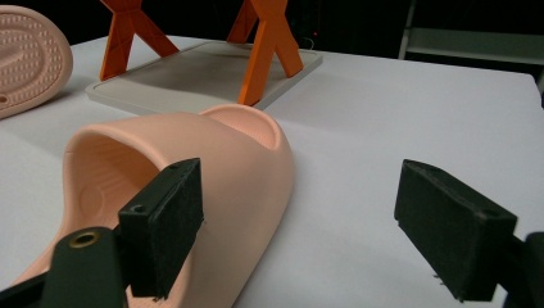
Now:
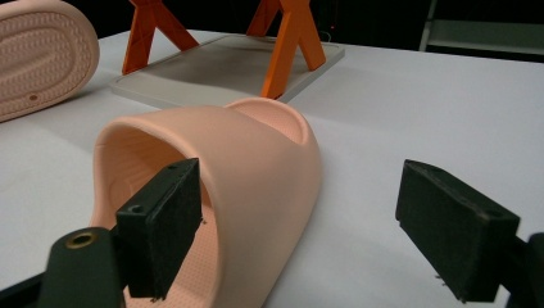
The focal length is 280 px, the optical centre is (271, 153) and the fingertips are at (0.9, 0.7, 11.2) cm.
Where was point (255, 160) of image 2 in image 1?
[224, 165]
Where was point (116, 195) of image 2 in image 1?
[87, 202]
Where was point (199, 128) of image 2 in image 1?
[170, 136]
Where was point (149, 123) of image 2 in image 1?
[119, 131]
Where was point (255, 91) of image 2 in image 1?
[234, 98]
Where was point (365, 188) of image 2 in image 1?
[338, 190]
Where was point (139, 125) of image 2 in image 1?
[109, 132]
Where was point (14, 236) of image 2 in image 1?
out of view
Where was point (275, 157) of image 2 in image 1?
[245, 162]
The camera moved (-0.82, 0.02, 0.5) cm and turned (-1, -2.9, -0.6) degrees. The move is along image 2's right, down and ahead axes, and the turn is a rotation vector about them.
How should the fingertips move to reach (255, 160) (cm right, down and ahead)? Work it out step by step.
In image 1: (224, 165)
Lens distortion: small
Without the rotation = (224, 165) rotated by (1, 2.9, 0.6) degrees = (238, 160)
Parallax in x = 238 − 255 = -17 px
Pixels from centre = 238 − 271 = -33 px
Depth = (focal length × move right − pixels from centre × move ahead) ÷ parallax = (280 × (-0.82) − (-33) × 0.5) ÷ (-17) = (-229.6 − (-16.5)) ÷ (-17) = -213.1 ÷ (-17) = 12.5 cm
Right of the camera = (x − centre x) × depth ÷ focal length = (255 − 271) × 12.5 ÷ 280 = -0.7 cm
Down from the camera = (y − centre y) × depth ÷ focal length = (160 − 153) × 12.5 ÷ 280 = 0.3 cm
Offset = (right, down, depth) − fingertips = (-0.7, 0.3, 12.5) − (0.9, 0.7, 11.2) = (-1.6, -0.4, 1.3) cm
Between the fingers? maybe
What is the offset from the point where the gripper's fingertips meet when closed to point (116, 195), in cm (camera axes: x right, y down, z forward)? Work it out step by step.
In image 1: (87, 202)
Lens distortion: small
Without the rotation = (87, 202) rotated by (1, 2.9, 0.6) degrees = (107, 194)
Parallax in x = 107 − 116 = -9 px, too small to triangulate
Estimated depth ≈ 14.5 cm
Right of the camera = (x − centre x) × depth ÷ focal length = (116 − 271) × 14.5 ÷ 280 = -8.0 cm
Down from the camera = (y − centre y) × depth ÷ focal length = (195 − 153) × 14.5 ÷ 280 = 2.2 cm
Offset = (right, down, depth) − fingertips = (-8.0, 2.2, 14.5) − (0.9, 0.7, 11.2) = (-8.9, 1.5, 3.3) cm
Between the fingers? no
